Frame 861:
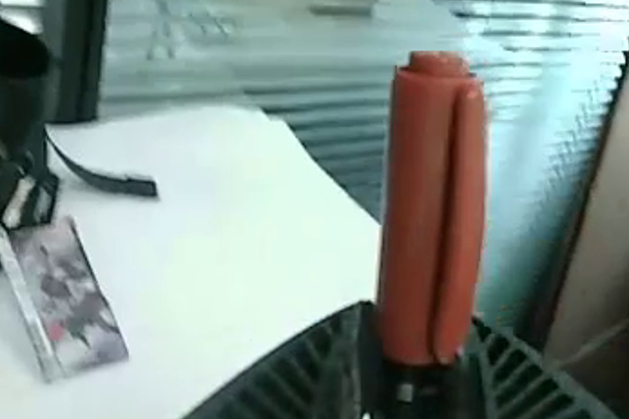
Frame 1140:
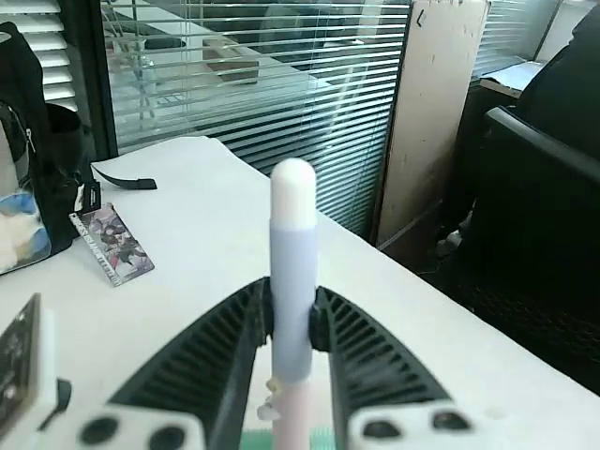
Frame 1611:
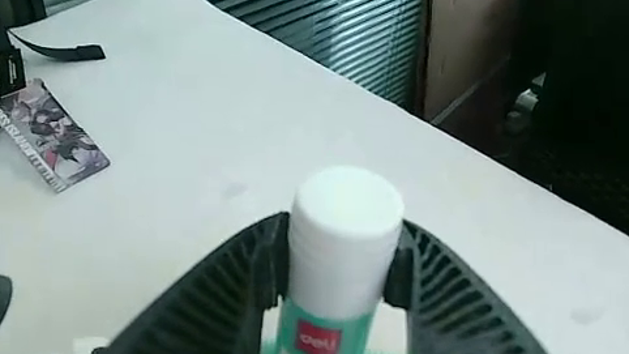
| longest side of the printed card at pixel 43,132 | 0.077 m |
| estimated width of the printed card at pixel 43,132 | 0.043 m |
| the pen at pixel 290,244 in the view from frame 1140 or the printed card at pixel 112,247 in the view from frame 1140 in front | the pen |
